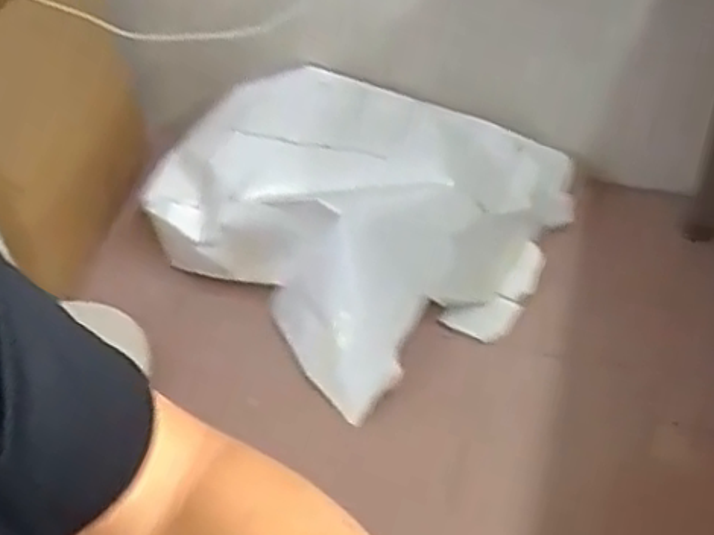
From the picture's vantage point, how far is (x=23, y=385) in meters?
0.30

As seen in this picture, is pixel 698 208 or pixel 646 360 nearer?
pixel 646 360

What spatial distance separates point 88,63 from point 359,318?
2.133 ft

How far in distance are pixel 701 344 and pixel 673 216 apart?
1.083 feet

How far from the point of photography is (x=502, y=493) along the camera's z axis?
1.30 meters

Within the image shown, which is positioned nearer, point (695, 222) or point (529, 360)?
point (529, 360)

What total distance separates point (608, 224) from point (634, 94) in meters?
0.22

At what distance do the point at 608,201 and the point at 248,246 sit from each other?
0.63 m

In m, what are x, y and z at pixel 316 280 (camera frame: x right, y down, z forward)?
(-0.062, 0.020, 1.427)

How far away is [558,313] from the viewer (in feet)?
4.79

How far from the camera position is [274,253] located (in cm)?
144.1

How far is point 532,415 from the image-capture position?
1.37 metres

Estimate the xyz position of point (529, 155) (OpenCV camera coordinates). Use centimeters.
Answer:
(30.3, -19.6, 161.8)

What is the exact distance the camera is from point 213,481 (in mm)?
363

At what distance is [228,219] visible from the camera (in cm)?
145.0

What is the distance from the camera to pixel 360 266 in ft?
4.65

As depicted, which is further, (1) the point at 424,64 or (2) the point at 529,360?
(1) the point at 424,64

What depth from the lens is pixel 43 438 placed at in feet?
0.99

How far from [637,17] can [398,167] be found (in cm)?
42.9

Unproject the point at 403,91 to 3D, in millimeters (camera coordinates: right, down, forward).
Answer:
(82, -310, 1630)

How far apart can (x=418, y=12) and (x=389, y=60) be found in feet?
0.35
